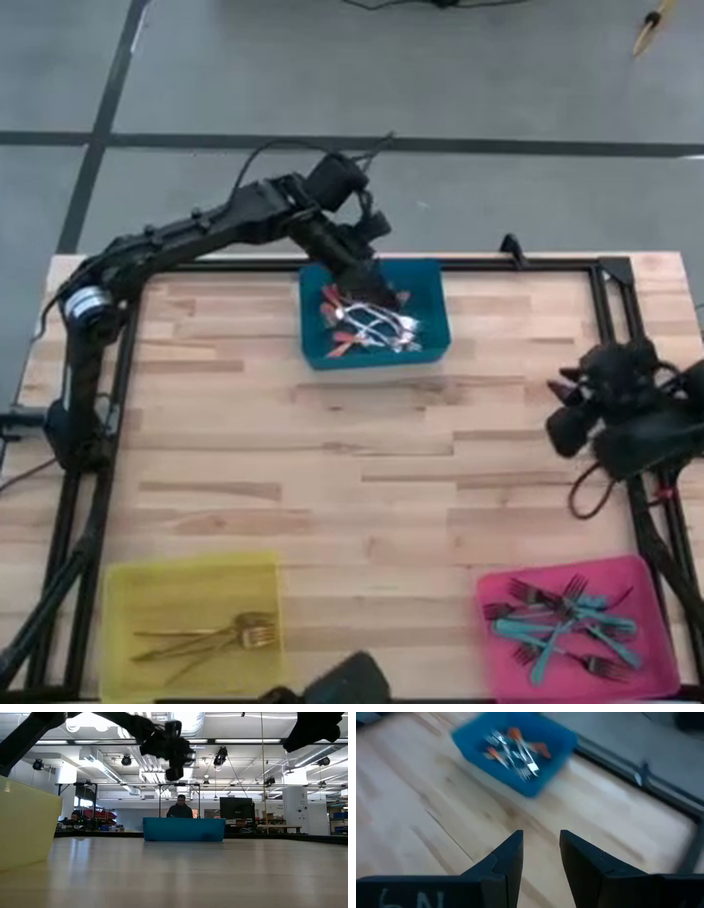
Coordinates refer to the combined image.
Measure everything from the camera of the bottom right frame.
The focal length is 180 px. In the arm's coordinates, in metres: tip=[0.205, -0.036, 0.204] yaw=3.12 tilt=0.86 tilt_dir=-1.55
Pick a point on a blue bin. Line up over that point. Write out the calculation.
Blue bin: at (563, 739)
Going straight down, the gripper lands at: (540, 881)
Gap right in the picture ≈ 0.063 m
Gap up in the picture ≈ 0.326 m
Picture right, in the arm's axes = (cos(yaw), sin(yaw)) = (cos(3.12), sin(3.12)) = (-1.000, 0.022)
Picture up, in the arm's axes = (-sin(yaw), cos(yaw)) = (-0.022, -1.000)
Move = gap right × picture right + gap up × picture up = 0.063 × (-1.000, 0.022) + 0.326 × (-0.022, -1.000) = (-0.070, -0.325) m
New position = tip + move = (0.205, -0.036) + (-0.070, -0.325) = (0.135, -0.361) m
Distance to move = √((-0.070)² + (-0.325)²) = 0.332 m
Lined up before moving (within 0.02 m)? 0.332 ≥ 0.02, so no
